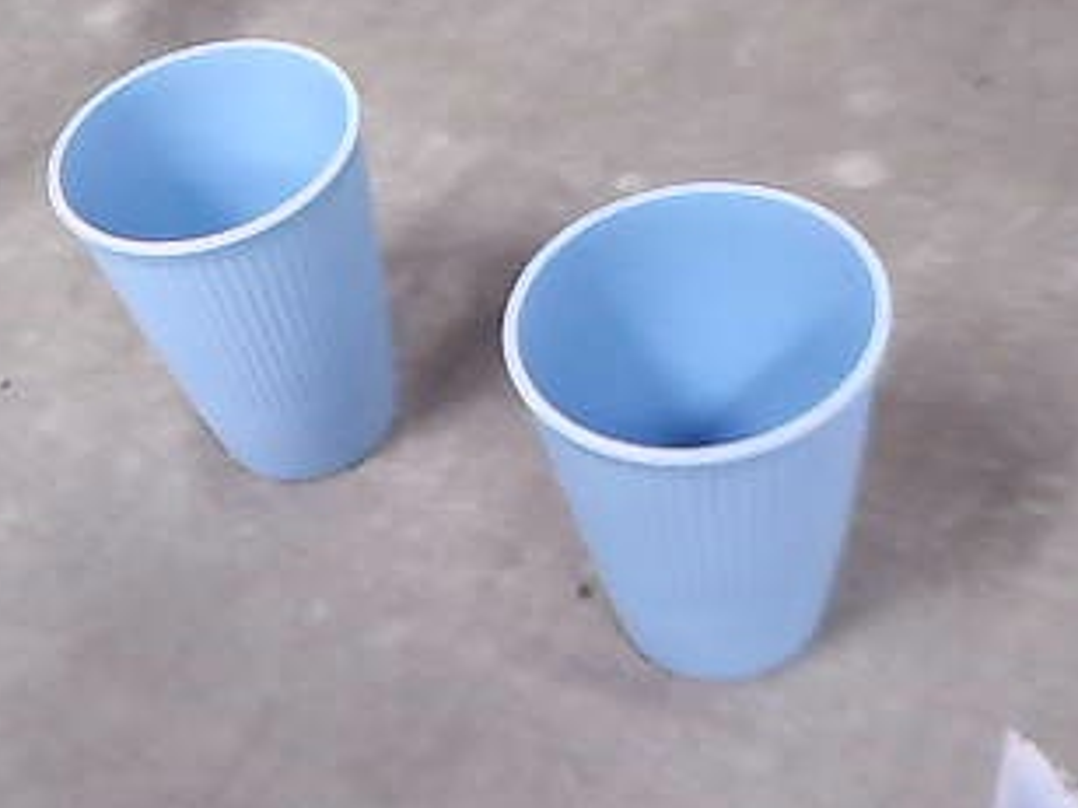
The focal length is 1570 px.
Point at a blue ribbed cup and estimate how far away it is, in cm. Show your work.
Position in the image: (211, 180)
Edge pixels: (145, 64), (393, 416)
Size in pixels = √((393 - 145)² + (416 - 64)²) = 431 px
Physical size ≈ 12.0 cm
Distance from the camera = focal length · physical size / size in pixels = 1570 · 12.0 / 431 = 43.7 cm
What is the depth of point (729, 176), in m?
0.52
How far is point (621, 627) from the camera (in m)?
0.42
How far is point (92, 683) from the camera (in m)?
0.44
